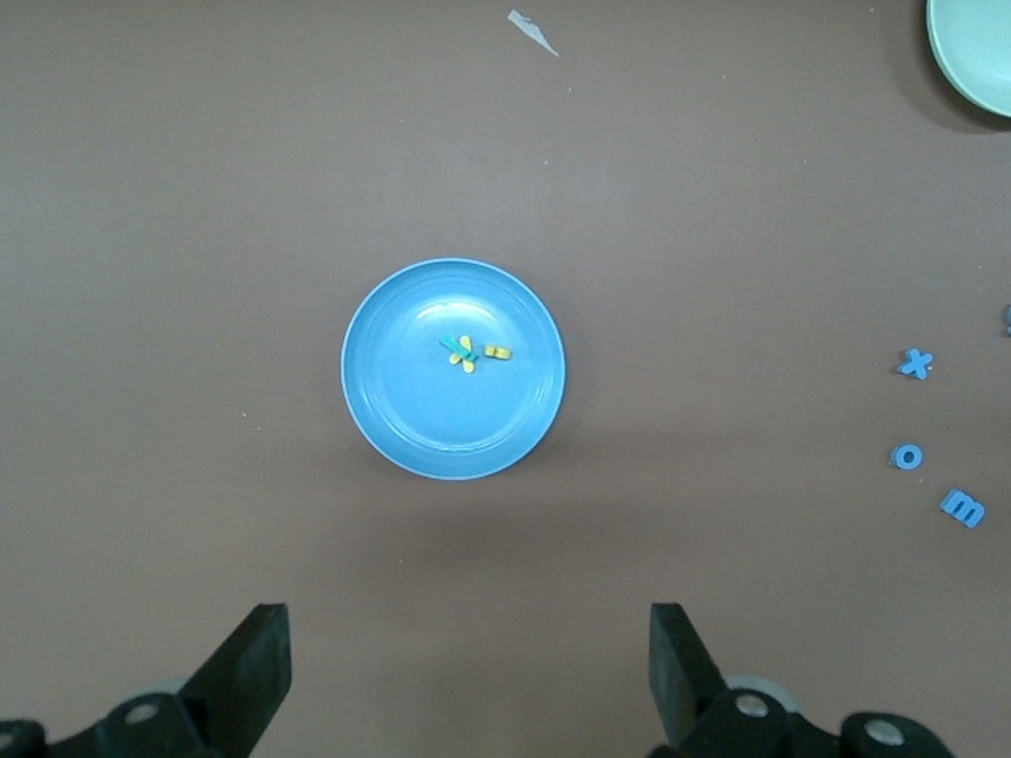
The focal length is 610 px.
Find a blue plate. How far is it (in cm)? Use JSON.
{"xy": [444, 422], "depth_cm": 56.3}
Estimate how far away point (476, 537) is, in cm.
58.7
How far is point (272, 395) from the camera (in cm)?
56.9
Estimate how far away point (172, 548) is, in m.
0.587
